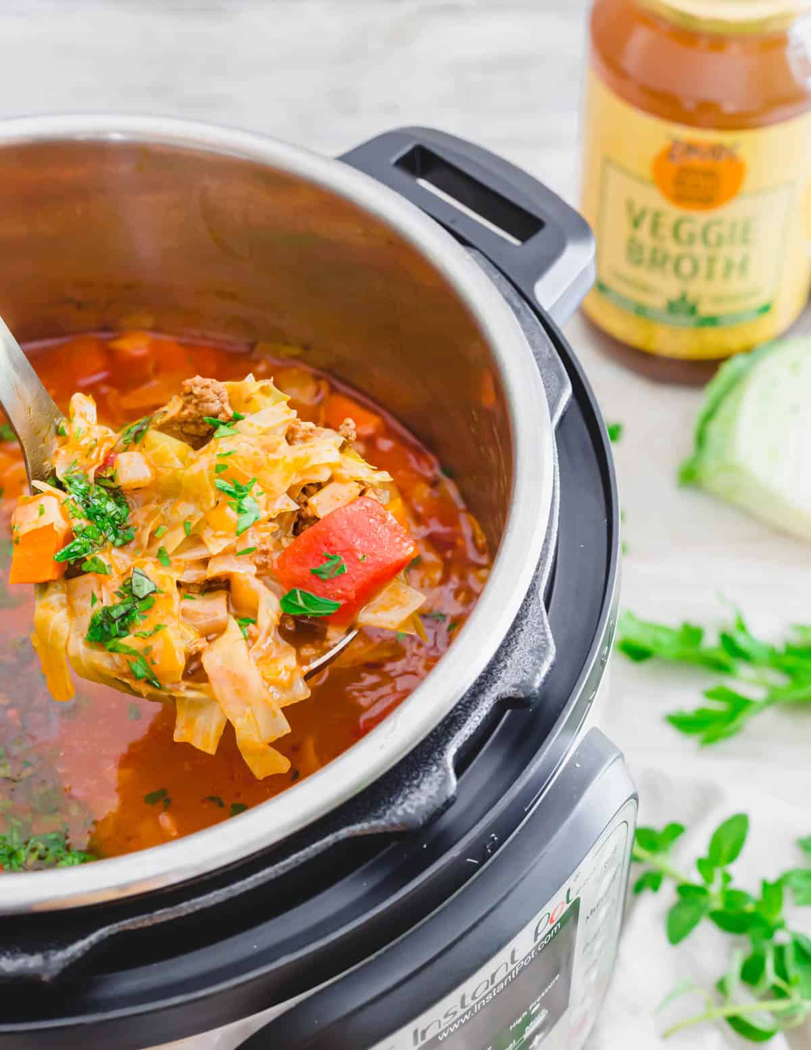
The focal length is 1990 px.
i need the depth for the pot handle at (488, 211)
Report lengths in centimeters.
54.6 cm

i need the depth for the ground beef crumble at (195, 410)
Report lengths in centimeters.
51.7 cm

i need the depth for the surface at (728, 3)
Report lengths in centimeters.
62.6 cm

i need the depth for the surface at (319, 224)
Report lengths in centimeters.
55.5 cm

